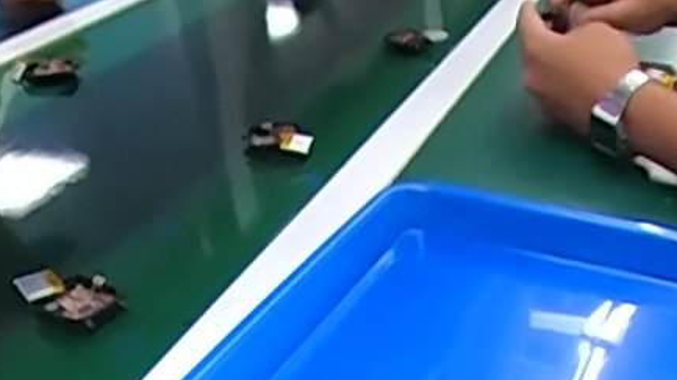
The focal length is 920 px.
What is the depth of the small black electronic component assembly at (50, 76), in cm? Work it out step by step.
Edge pixels: (12, 78), (80, 78)
True size ≈ 6.4 cm
Apparent size = 80 - 12 = 68 px
Depth = focal length · true size / apparent size = 920 · 6.4 / 68 = 86.6 cm
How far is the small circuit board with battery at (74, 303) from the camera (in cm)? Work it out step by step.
Edge pixels: (14, 277), (124, 309)
True size ≈ 6.4 cm
Apparent size = √((124 - 14)² + (309 - 277)²) = 115 px
Depth = focal length · true size / apparent size = 920 · 6.4 / 115 = 51.2 cm
